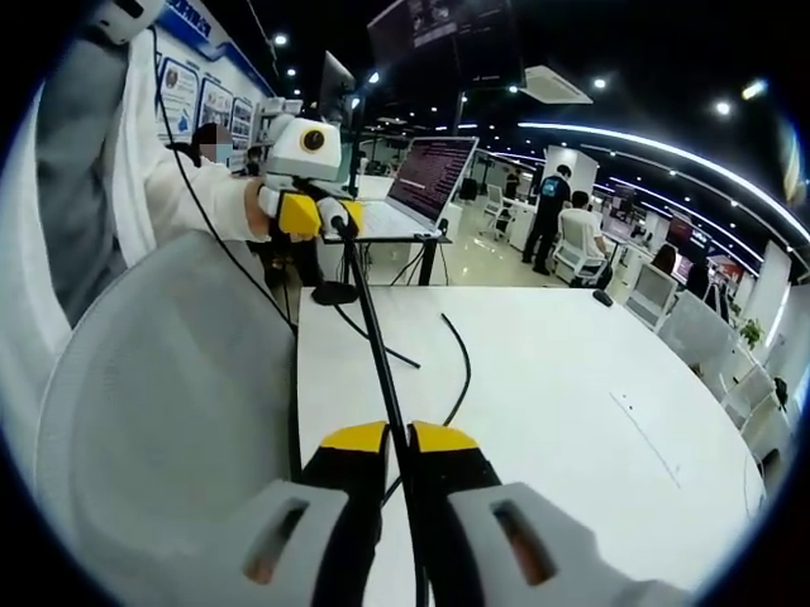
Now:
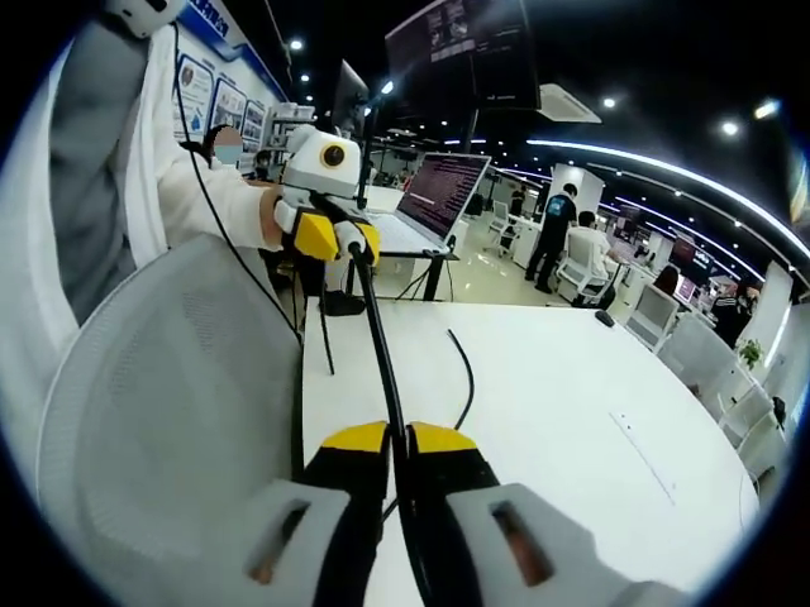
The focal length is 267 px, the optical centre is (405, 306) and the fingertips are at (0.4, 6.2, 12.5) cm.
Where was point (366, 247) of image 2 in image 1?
[349, 220]
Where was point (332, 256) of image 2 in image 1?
[315, 230]
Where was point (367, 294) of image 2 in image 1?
[358, 278]
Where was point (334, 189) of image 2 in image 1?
[317, 172]
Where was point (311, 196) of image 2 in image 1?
[295, 181]
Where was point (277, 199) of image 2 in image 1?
[261, 186]
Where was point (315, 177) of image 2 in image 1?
[297, 162]
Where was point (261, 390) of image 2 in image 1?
[256, 383]
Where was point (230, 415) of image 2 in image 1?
[225, 409]
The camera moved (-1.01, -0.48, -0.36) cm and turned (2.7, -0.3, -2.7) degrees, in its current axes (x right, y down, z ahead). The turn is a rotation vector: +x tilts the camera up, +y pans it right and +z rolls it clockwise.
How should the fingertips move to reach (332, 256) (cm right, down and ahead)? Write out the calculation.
Same point in image 1: (315, 230)
Lens distortion: too large to triangulate
Depth ≈ 17.3 cm
Right of the camera ≈ -4.9 cm
Down from the camera ≈ -3.4 cm
Offset = (right, down, depth) - fingertips = (-4.9, -3.4, 17.3) - (0.4, 6.2, 12.5) = (-5.3, -9.6, 4.8) cm
Between the fingers? no
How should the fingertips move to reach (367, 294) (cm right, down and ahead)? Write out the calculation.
Same point in image 1: (358, 278)
Lens distortion: small
Without the rotation = (358, 278) rotated by (-2.7, 0.3, 2.7) degrees = (361, 289)
Parallax in x = 361 - 367 = -6 px, too small to triangulate
Depth ≈ 14.8 cm
Right of the camera = (x - centre x) · depth / focal length = (367 - 405) · 14.8 / 267 = -2.1 cm
Down from the camera = (y - centre y) · depth / focal length = (294 - 306) · 14.8 / 267 = -0.7 cm
Offset = (right, down, depth) - fingertips = (-2.1, -0.7, 14.8) - (0.4, 6.2, 12.5) = (-2.5, -6.9, 2.3) cm
Between the fingers? no
